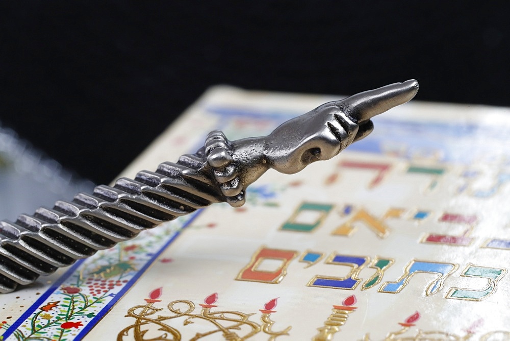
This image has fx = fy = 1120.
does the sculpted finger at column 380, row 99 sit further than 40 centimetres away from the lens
nope

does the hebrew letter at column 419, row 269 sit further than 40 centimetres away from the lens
nope

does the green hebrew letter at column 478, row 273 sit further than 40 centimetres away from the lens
nope

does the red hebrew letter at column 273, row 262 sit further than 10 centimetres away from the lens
yep

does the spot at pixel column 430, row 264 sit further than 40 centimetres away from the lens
nope

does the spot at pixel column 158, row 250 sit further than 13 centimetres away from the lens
yep

